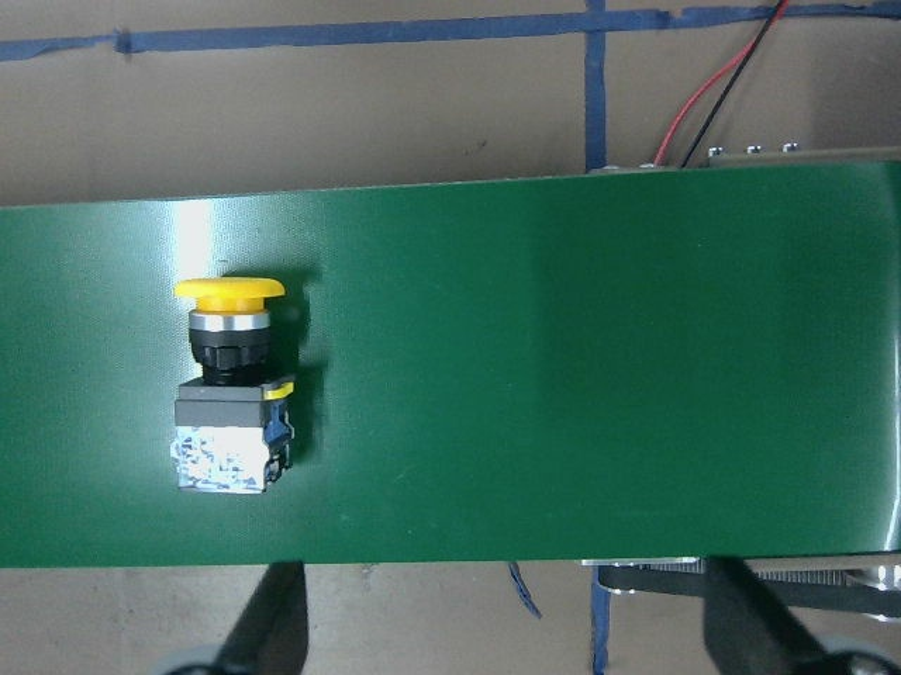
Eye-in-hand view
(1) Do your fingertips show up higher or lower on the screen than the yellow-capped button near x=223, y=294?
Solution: The fingertips are lower in the picture.
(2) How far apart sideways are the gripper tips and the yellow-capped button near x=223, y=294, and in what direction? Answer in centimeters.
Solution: Estimate: 9.8 centimeters to the left.
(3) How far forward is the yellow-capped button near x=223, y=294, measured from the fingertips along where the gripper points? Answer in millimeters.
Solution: Still 91 millimeters.
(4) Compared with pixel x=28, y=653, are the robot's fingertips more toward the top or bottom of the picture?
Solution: The robot's fingertips are nearer the top of the picture than pixel x=28, y=653.
